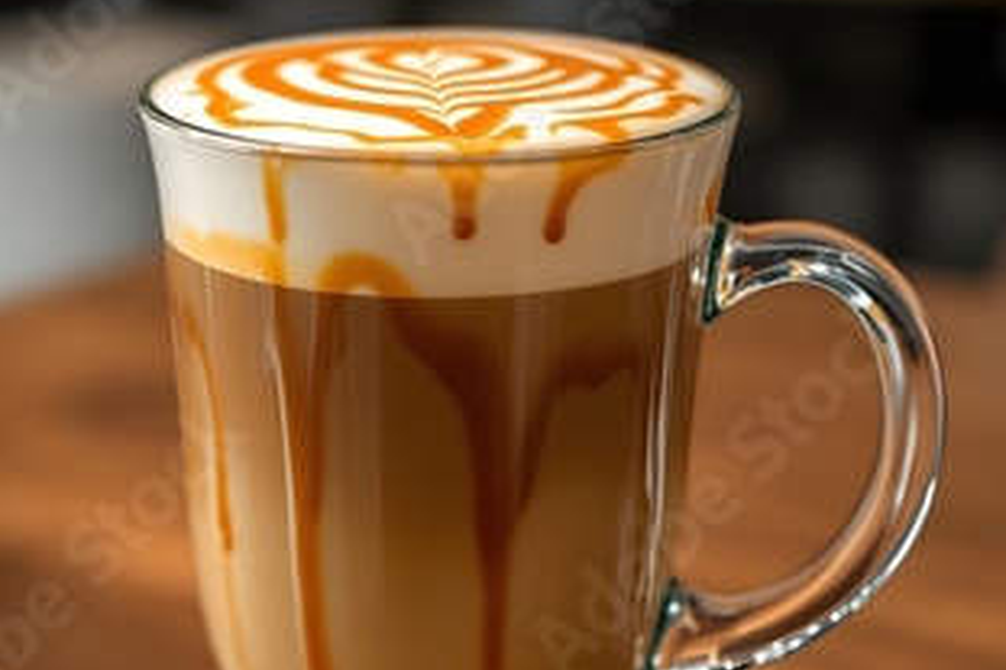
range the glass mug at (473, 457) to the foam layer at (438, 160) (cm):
5
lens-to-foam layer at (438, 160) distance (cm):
45
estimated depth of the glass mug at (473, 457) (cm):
47
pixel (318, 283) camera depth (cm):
47
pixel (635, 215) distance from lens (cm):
47
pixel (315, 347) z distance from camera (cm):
47
